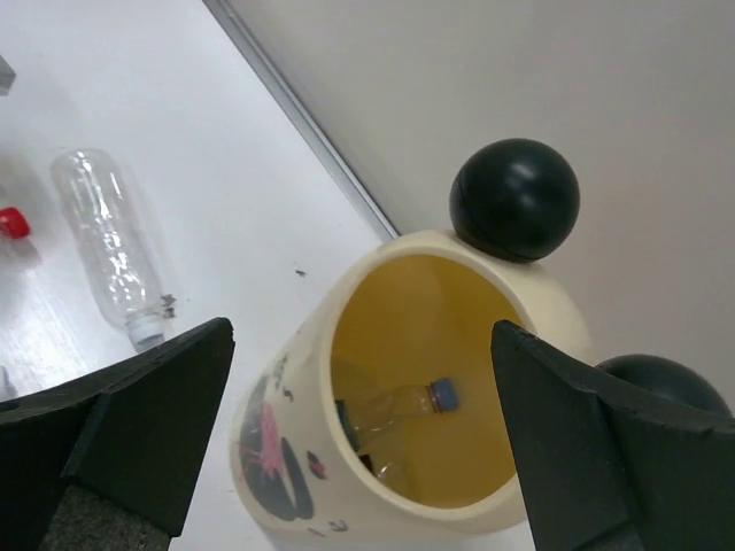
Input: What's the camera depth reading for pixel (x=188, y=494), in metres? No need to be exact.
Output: 0.12m
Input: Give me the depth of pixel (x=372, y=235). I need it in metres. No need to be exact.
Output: 0.69m
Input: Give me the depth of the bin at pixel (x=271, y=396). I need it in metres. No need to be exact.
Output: 0.35m
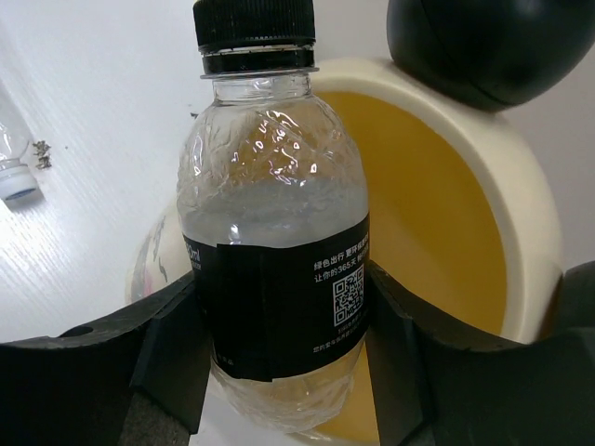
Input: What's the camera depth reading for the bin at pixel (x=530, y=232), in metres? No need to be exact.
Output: 0.13m
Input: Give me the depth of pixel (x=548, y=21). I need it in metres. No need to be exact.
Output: 0.11m
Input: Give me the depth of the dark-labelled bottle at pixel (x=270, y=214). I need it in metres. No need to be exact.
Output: 0.10m
